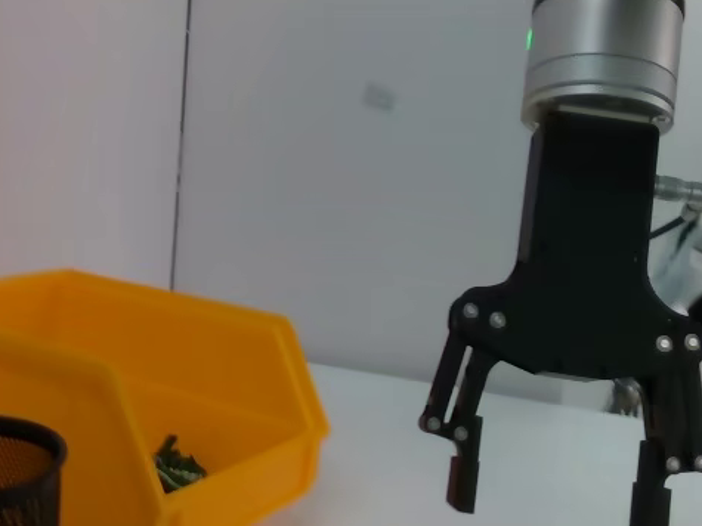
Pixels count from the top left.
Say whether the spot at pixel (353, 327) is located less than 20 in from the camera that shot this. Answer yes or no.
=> no
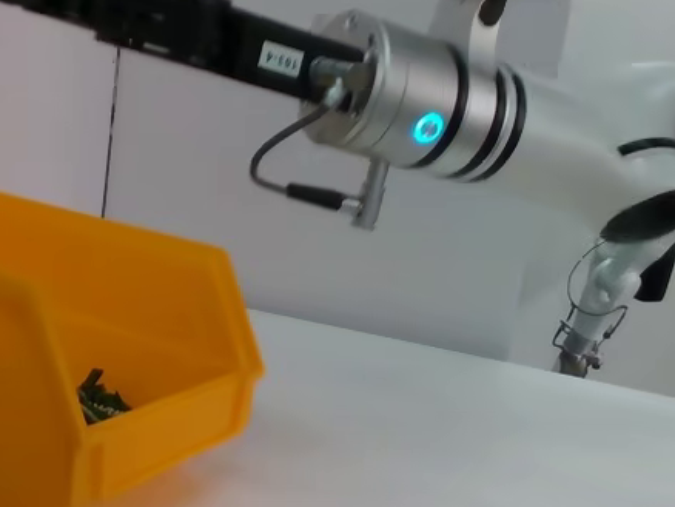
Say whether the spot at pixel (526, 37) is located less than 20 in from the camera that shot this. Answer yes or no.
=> no
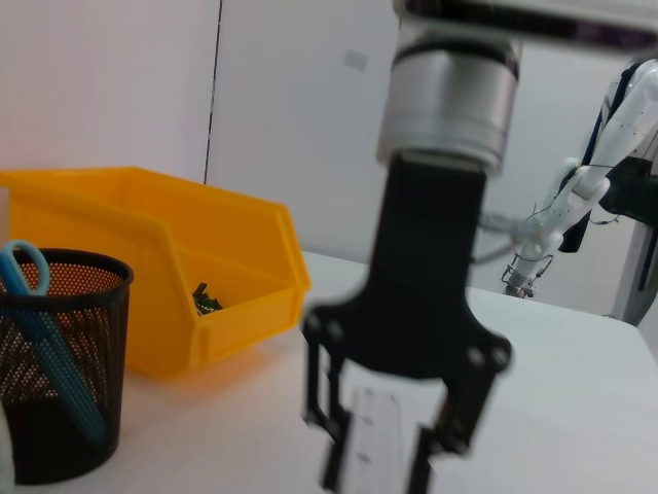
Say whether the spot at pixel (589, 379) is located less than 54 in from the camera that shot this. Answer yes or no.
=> yes
